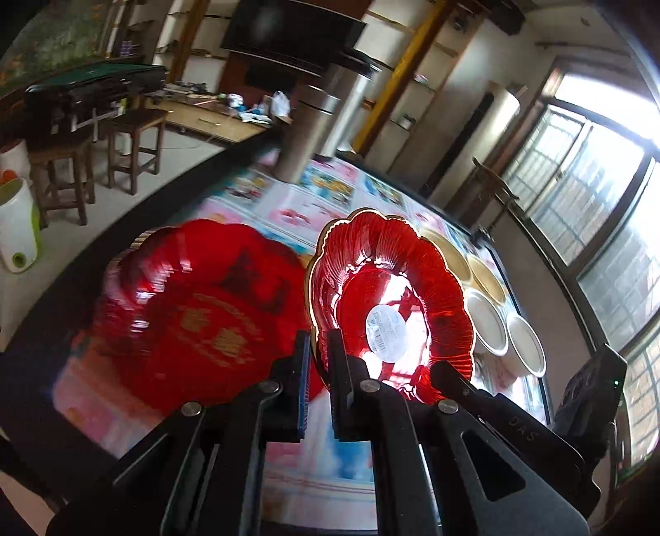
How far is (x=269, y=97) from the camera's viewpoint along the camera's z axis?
1.978 m

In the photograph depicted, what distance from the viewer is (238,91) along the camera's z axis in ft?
6.599

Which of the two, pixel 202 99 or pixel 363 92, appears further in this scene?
pixel 202 99

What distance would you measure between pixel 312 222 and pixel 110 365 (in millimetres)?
338

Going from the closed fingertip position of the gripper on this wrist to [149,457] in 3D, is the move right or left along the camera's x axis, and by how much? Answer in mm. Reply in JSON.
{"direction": "left", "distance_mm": 45}

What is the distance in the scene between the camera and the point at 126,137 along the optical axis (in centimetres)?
131.1

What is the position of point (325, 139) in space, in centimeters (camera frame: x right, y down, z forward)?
(2.1, -32.5, 57.1)

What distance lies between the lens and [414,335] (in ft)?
0.564

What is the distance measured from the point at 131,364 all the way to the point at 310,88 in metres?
0.442

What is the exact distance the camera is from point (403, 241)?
0.609 ft

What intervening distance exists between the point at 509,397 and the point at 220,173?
2.106 ft

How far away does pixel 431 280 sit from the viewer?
18.7cm

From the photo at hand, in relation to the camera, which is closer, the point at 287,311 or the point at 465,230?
the point at 287,311

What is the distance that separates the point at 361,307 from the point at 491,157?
2.391 metres

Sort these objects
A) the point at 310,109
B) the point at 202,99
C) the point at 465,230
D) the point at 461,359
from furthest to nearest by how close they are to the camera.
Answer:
the point at 202,99
the point at 465,230
the point at 310,109
the point at 461,359

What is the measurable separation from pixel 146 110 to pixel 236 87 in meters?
1.226

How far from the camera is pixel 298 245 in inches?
13.70

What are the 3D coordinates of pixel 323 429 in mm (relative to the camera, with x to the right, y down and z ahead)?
(6, 140, 193)

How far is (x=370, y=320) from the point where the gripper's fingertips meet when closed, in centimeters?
4.8

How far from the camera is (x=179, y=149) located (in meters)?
1.703

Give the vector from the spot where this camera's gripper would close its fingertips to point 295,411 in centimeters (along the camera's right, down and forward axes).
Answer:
(-0.6, 0.9, -6.1)

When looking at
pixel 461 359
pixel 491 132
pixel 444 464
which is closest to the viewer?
pixel 444 464

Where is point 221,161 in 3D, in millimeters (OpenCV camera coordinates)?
(-176, -200, 416)

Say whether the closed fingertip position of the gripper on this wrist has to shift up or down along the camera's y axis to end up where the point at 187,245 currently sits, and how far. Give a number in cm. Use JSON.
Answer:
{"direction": "up", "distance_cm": 5.9}

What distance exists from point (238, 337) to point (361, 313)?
0.119 m

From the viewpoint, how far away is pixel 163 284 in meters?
0.200

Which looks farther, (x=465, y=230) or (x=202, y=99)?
(x=202, y=99)
